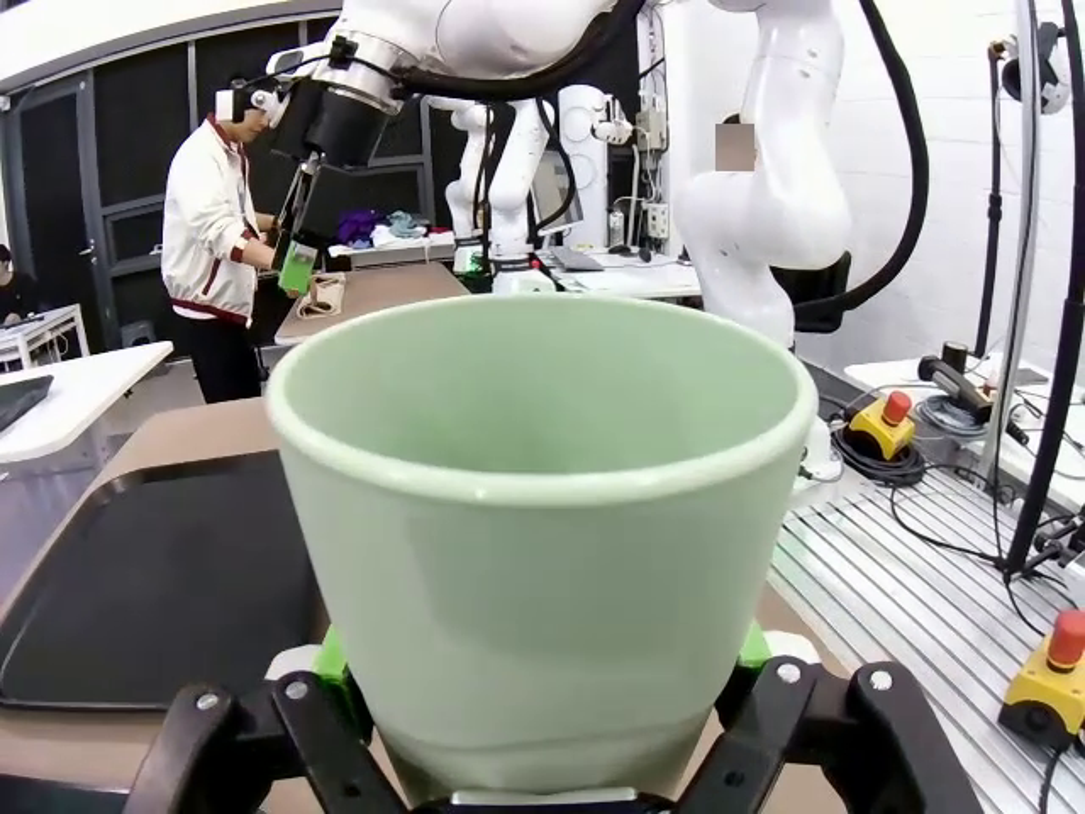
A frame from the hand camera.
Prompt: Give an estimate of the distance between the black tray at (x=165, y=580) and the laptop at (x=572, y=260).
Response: About 211.0 centimetres

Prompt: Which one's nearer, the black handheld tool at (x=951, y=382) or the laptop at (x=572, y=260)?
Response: The black handheld tool

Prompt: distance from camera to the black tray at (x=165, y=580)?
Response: About 39.6 centimetres

